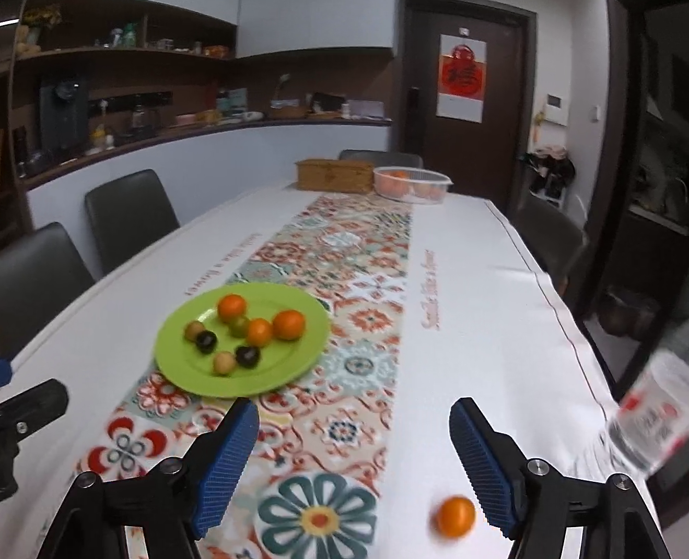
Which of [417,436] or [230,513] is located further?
[417,436]

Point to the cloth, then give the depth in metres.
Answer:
(480, 351), 0.369 metres

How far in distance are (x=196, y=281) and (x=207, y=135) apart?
4.302 feet

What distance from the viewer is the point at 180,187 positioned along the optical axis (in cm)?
133.7

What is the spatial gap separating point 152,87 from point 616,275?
301.6cm

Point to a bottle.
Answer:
(674,397)

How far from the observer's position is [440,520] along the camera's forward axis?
7.00 inches

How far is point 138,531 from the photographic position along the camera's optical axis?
157 mm

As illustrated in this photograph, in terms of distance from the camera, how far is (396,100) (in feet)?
6.338

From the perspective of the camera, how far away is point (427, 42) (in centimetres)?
180.4

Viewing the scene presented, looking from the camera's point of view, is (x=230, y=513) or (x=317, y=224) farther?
(x=317, y=224)

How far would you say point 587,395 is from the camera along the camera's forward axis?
291mm

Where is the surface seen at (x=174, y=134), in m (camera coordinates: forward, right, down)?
(1.245, -0.790, -0.696)

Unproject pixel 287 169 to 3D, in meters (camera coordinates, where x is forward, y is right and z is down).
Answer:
(1.998, -0.370, -0.723)

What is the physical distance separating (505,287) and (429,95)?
2032 millimetres

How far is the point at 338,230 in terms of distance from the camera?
28.37 inches

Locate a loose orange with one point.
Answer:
(455, 515)

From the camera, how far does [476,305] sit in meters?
0.461

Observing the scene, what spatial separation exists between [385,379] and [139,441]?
10.44 inches
